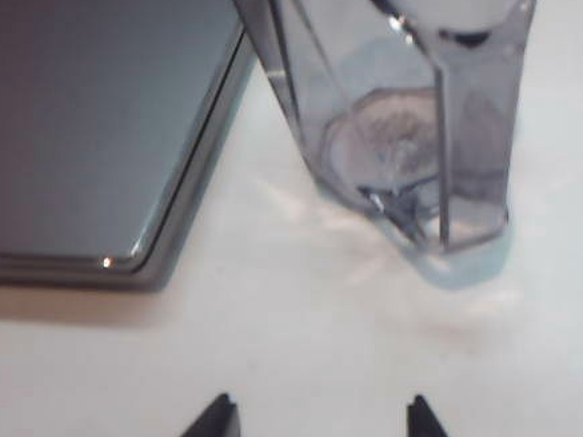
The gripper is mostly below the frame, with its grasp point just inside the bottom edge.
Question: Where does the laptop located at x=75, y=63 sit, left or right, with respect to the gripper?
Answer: Left

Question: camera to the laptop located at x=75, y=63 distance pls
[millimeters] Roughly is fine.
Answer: 229 millimeters

